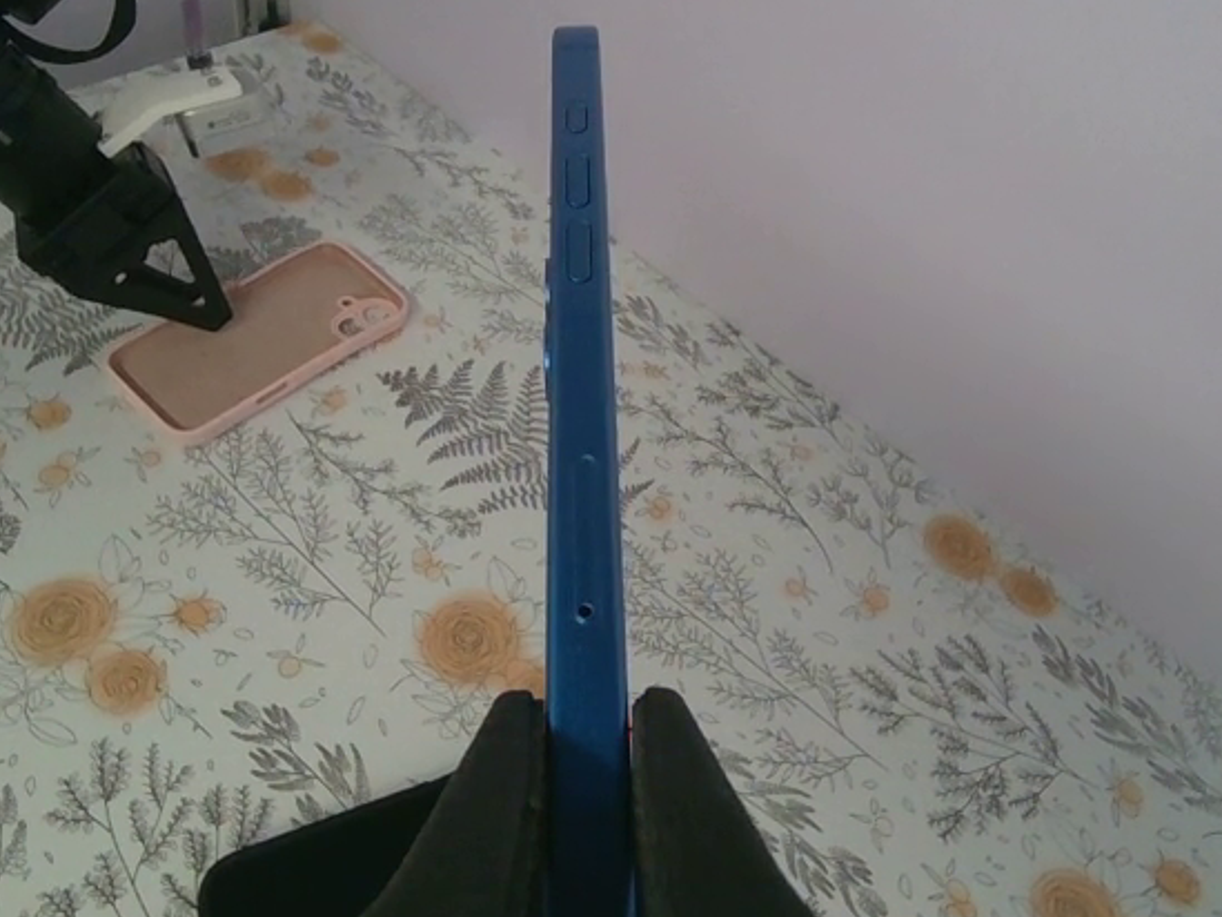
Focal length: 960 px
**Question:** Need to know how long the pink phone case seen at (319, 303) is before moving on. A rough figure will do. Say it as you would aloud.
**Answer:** One hundred fifty-eight millimetres.

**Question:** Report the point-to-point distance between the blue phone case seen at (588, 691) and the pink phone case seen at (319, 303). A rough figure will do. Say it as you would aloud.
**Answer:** Four hundred eighty-eight millimetres.

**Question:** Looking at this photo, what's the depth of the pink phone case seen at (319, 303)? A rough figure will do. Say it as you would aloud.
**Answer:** Five hundred forty-two millimetres.

